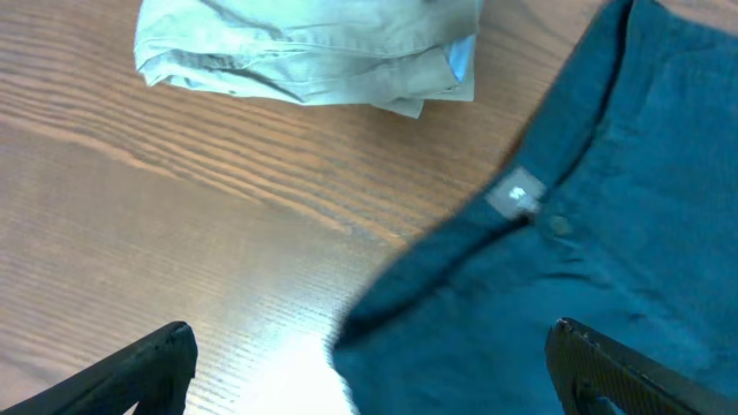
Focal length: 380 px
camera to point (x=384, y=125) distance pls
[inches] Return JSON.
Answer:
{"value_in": 12.8}
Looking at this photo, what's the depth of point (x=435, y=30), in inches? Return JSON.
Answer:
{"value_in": 12.0}
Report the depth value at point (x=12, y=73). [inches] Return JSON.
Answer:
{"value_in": 13.2}
